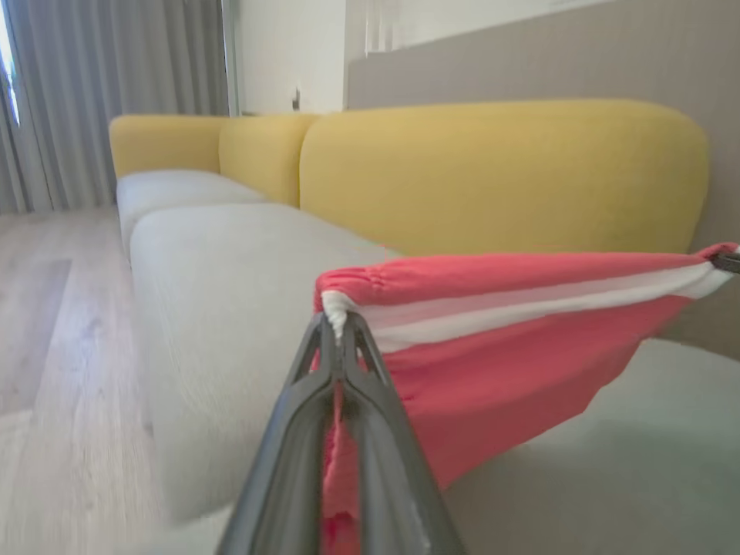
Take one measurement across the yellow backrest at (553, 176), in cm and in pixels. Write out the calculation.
Physical size ≈ 109.9 cm
Edges: (300, 180), (706, 175)
Size in pixels = √((706 - 300)² + (180 - 175)²) = 406 px
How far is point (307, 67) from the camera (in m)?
1.835
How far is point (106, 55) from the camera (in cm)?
257.3
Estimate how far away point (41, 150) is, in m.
2.582
